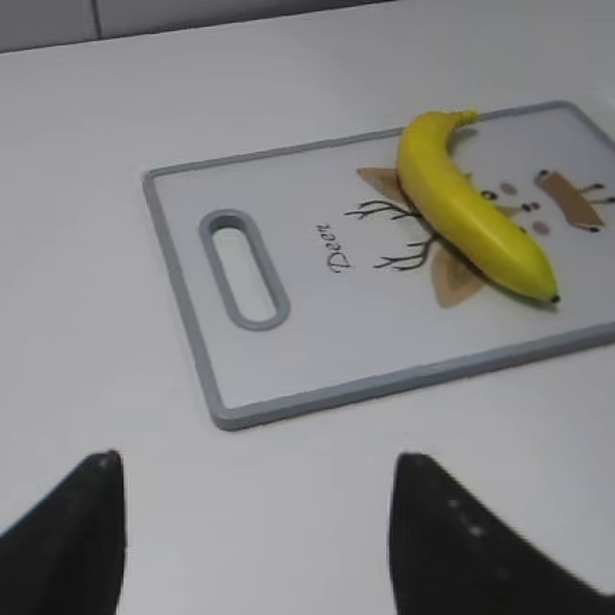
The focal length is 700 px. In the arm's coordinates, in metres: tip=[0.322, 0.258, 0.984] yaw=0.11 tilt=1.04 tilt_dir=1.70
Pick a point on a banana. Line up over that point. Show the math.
Banana: pixel (459, 213)
Spot straight below the gripper: below the image
Gap right in the image ≈ 0.129 m
Gap up in the image ≈ 0.279 m
Image right, in the arm's axes = (cos(yaw), sin(yaw)) = (cos(0.11), sin(0.11)) = (0.994, 0.110)
Image up, in the arm's axes = (-sin(yaw), cos(yaw)) = (-0.110, 0.994)
Move = gap right × image right + gap up × image up = 0.129 × (0.994, 0.110) + 0.279 × (-0.110, 0.994) = (0.098, 0.292) m
New position = tip + move = (0.322, 0.258) + (0.098, 0.292) = (0.420, 0.550) m
Distance to move = √(0.098² + 0.292²) = 0.308 m
Lined up before the move (within 0.02 m)? 0.308 ≥ 0.02, so no
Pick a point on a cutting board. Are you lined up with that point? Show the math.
Cutting board: pixel (377, 311)
Spot straight below the gripper: below the image
Gap right in the image ≈ 0.075 m
Gap up in the image ≈ 0.222 m
Image right, in the arm's axes = (cos(yaw), sin(yaw)) = (cos(0.11), sin(0.11)) = (0.994, 0.110)
Image up, in the arm's axes = (-sin(yaw), cos(yaw)) = (-0.110, 0.994)
Move = gap right × image right + gap up × image up = 0.075 × (0.994, 0.110) + 0.222 × (-0.110, 0.994) = (0.050, 0.229) m
New position = tip + move = (0.322, 0.258) + (0.050, 0.229) = (0.372, 0.487) m
Distance to move = √(0.050² + 0.229²) = 0.234 m
Lined up (within 0.02 m)? 0.234 ≥ 0.02, so no
